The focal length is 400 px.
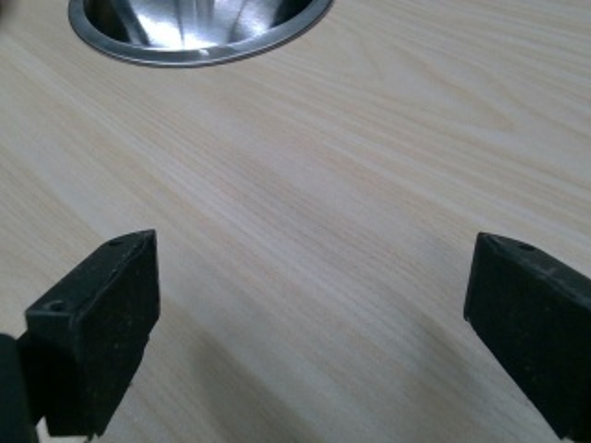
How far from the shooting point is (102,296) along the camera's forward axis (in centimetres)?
6.2

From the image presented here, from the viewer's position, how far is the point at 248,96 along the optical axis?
0.561 feet

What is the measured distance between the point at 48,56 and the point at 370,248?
18.2 cm

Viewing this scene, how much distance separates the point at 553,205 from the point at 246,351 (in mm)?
111

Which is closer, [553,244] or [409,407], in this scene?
[409,407]

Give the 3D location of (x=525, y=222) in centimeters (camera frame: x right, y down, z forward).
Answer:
(7.5, 0.0, 13.5)

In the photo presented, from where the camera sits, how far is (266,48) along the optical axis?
7.40 inches

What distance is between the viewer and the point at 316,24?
202mm

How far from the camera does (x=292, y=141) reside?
0.156m

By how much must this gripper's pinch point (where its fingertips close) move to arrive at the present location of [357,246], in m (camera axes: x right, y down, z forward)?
(0.017, 0.001, 0.017)

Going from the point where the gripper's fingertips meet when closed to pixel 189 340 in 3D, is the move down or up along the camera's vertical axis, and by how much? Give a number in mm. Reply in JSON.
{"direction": "down", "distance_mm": 27}

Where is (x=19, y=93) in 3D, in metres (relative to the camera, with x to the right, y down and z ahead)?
(-0.126, -0.059, 0.175)

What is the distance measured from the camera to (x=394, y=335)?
113 mm

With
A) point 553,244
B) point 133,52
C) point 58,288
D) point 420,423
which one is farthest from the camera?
point 133,52

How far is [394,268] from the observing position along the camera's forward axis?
0.125 m

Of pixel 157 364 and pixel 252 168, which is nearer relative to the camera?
pixel 157 364

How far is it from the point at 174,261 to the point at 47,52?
5.71 inches

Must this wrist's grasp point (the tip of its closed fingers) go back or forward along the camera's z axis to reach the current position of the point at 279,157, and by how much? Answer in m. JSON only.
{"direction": "forward", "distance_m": 0.039}

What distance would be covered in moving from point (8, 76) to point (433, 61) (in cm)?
19.8

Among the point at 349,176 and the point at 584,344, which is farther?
the point at 349,176

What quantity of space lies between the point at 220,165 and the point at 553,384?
118 millimetres

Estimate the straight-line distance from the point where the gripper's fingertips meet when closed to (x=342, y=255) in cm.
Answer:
2.0

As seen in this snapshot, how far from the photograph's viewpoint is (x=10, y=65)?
187 millimetres

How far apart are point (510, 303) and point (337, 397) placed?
4.9 centimetres

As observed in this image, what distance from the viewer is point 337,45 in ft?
0.627

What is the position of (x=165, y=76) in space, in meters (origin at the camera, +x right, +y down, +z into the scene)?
(-0.060, -0.066, 0.180)

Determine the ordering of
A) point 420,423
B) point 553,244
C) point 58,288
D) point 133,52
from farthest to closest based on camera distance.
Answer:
point 133,52 > point 553,244 > point 420,423 > point 58,288
